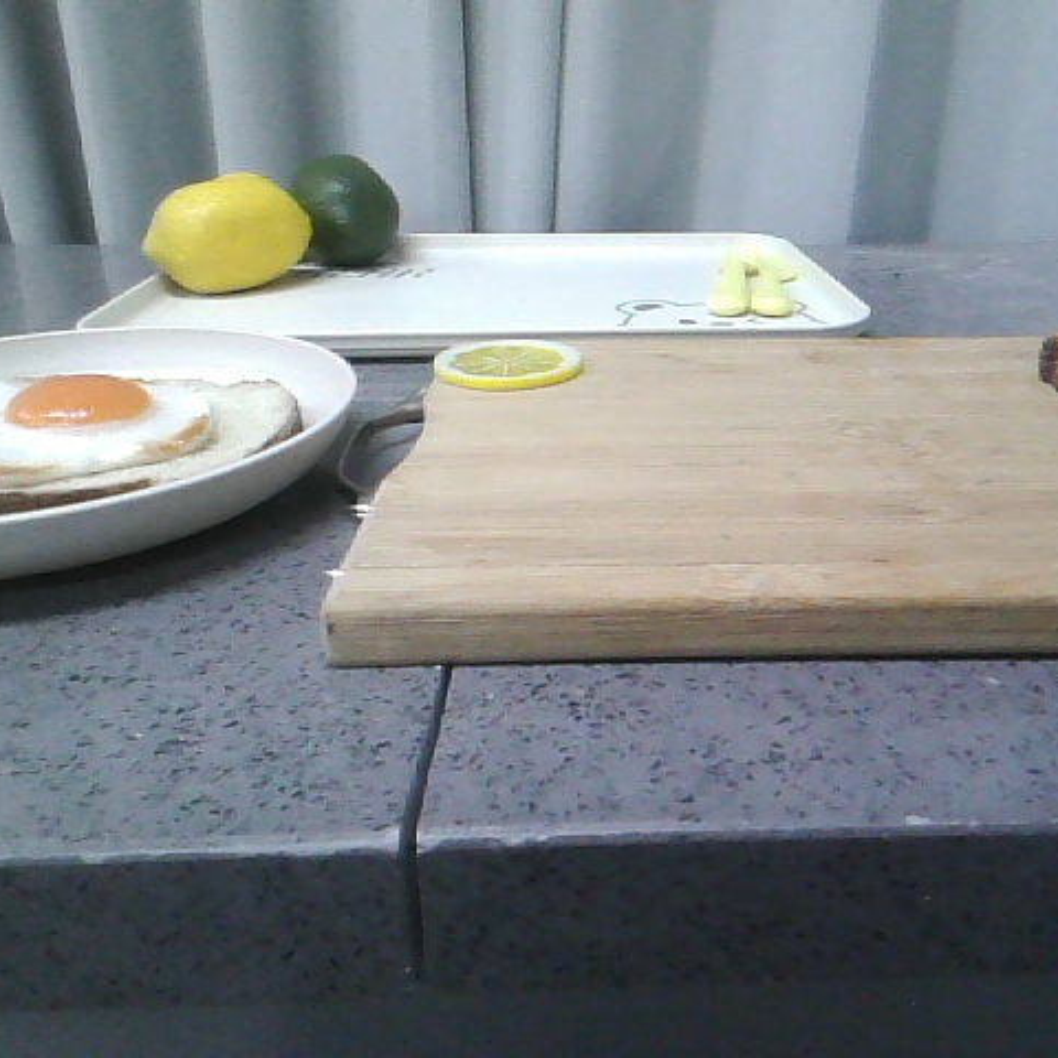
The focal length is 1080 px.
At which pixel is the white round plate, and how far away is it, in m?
(12, 541), 0.269 m
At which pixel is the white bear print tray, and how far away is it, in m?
(715, 296), 0.567 m
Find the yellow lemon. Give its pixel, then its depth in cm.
(223, 232), 58.6 cm
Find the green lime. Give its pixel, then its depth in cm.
(355, 212), 65.1 cm
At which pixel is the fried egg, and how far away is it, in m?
(34, 426), 0.332 m
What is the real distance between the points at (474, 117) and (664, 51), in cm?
14.7
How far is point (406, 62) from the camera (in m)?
0.735
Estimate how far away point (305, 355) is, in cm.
40.9
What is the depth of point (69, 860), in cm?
20.2
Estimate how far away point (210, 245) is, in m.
0.584
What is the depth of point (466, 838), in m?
0.207
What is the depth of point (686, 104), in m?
0.827
